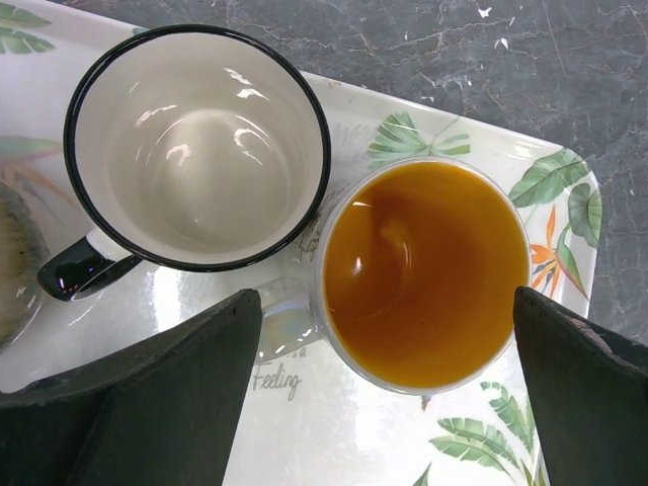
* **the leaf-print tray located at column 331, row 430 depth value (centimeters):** 27.2
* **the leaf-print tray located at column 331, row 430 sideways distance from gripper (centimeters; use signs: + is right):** -3.5
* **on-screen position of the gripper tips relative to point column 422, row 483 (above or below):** above
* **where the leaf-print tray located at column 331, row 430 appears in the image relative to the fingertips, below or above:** below
